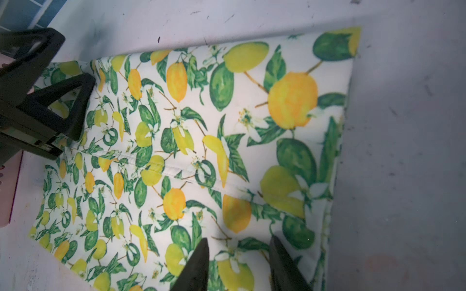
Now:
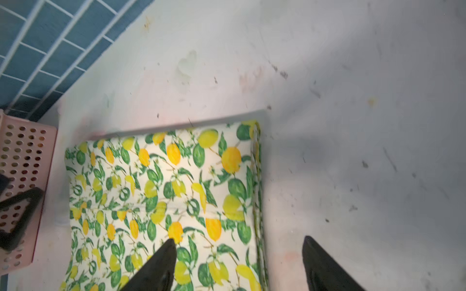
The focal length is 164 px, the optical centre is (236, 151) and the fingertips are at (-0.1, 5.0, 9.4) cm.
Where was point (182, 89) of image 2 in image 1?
out of view
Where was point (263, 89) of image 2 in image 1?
out of view
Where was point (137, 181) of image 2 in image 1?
[127, 121]
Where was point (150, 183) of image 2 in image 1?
[143, 126]
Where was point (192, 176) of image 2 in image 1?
[205, 124]
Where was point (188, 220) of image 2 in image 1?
[196, 190]
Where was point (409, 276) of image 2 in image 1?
out of view
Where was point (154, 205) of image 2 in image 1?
[148, 158]
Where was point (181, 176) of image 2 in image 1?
[186, 121]
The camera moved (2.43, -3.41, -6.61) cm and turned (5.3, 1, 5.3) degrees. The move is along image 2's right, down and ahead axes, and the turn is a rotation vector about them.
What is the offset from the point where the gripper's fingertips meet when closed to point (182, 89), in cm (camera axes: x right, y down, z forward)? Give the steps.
Same point in image 1: out of view, so can't triangulate
Estimated depth: about 22.3 cm
Right of the camera: about -7.4 cm
Down from the camera: about -8.0 cm
From the fingertips = (right, down, depth) - fingertips = (-7.4, -8.0, 22.3) - (-0.1, 5.0, 9.4) = (-7.3, -13.0, 12.9) cm
Between the fingers? no
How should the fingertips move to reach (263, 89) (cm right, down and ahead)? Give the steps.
Same point in image 1: out of view, so can't triangulate
Estimated depth: about 16.9 cm
Right of the camera: about 2.8 cm
Down from the camera: about -6.0 cm
From the fingertips = (right, down, depth) - fingertips = (2.8, -6.0, 16.9) - (-0.1, 5.0, 9.4) = (2.9, -11.0, 7.5) cm
Between the fingers? no
